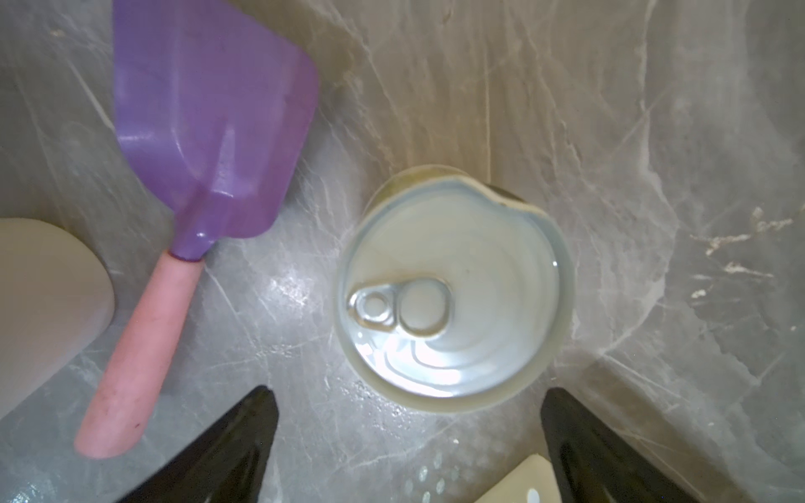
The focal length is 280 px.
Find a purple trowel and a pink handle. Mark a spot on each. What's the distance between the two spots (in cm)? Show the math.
Purple trowel: at (216, 86), depth ≈ 11.0 cm
Pink handle: at (124, 400), depth ≈ 13.4 cm
Difference across the image ≈ 14.1 cm
Depth difference = 13.4 - 11.0 = 2.4 cm
Straight-line distance = √(difference across the image² + depth difference²) = √(14.1² + 2.4²) = 14.3 cm
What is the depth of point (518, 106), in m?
0.129
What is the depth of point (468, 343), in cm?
9.3
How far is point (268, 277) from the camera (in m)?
0.149
